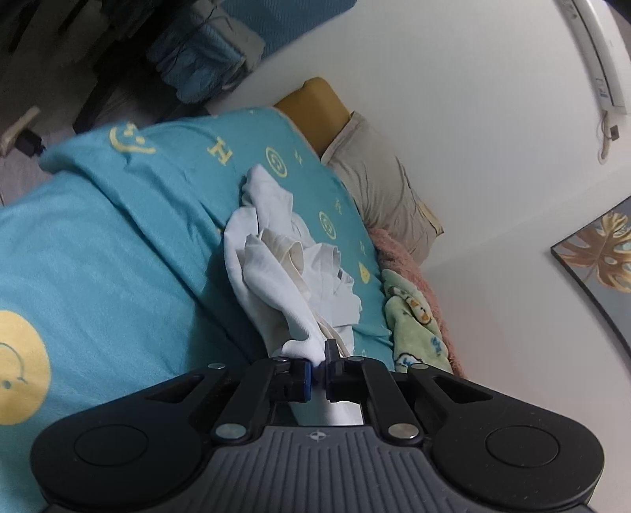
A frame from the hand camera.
<question>Give the pixel coordinates of a teal bed cover.</question>
<answer>column 99, row 245</answer>
<question>please estimate depth for the spot at column 441, row 263
Answer in millimeters.</question>
<answer>Roughly 1492 mm.</answer>
<question>Where in the image do you see the green fleece blanket, and how far from the camera (in millimeters)?</question>
<answer>column 414, row 328, 792 mm</answer>
<question>Can you see the grey pillow? Yes or no?</question>
<answer>Yes.</answer>
<question>the depth at the spot at column 312, row 250 (millimeters)?</question>
<answer>Roughly 459 mm.</answer>
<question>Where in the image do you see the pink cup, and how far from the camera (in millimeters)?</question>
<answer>Pink cup not found.</answer>
